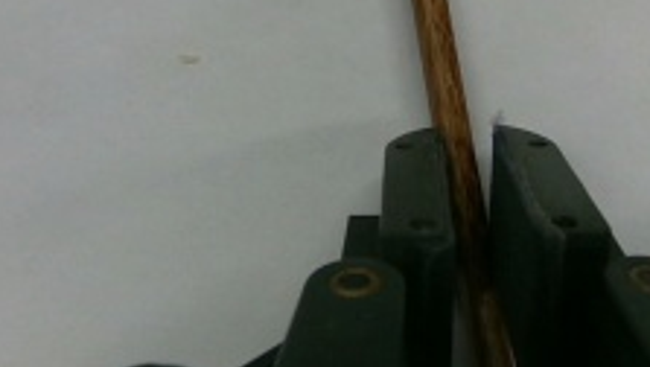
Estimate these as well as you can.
### Need the closer of the surface at [252, 313] and the surface at [622, 257] to the camera.
The surface at [622, 257]

### please estimate depth for the wooden chopstick at [444, 62]
~10.9 cm

### I'd like the distance from the camera to the surface at [581, 243].
~6.8 cm

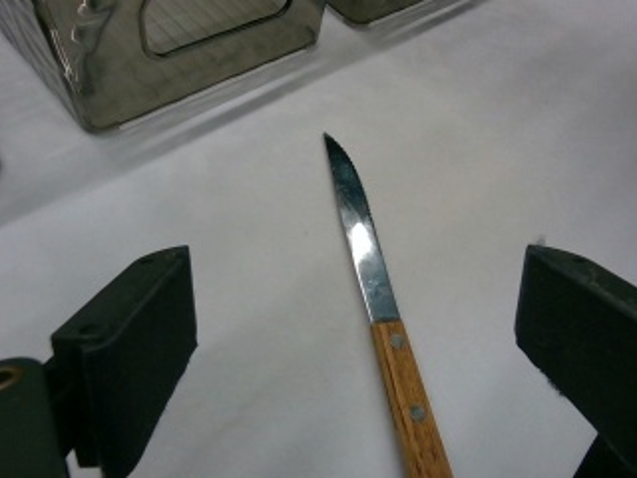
### Need the closer of the surface at [283, 100] and the knife at [377, 299] to the camera.
The knife at [377, 299]

### please estimate depth for the surface at [307, 359]
~16.9 cm

### I'd like the distance from the camera to the surface at [58, 407].
~6.3 cm

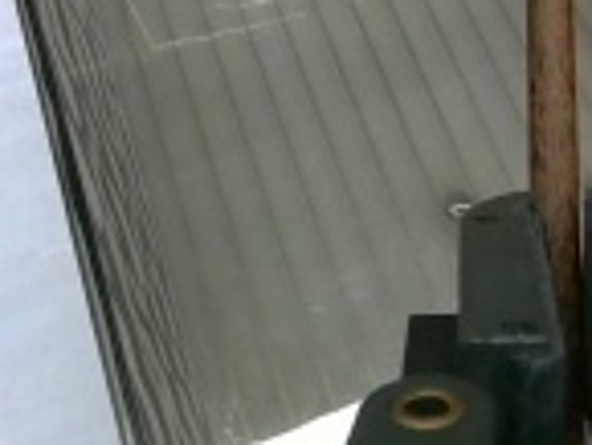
### please estimate depth for the surface at [418, 185]
~23.4 cm

### I'd like the distance from the camera to the surface at [373, 230].
~23.0 cm

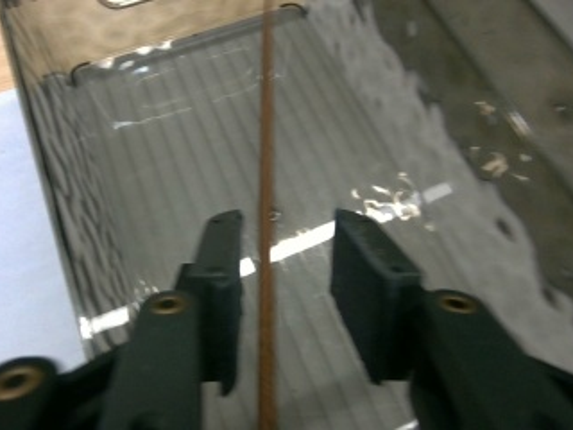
### please estimate depth for the surface at [332, 99]
~22.6 cm

### I'd like the distance from the camera to the chopstick at [267, 135].
~21.4 cm

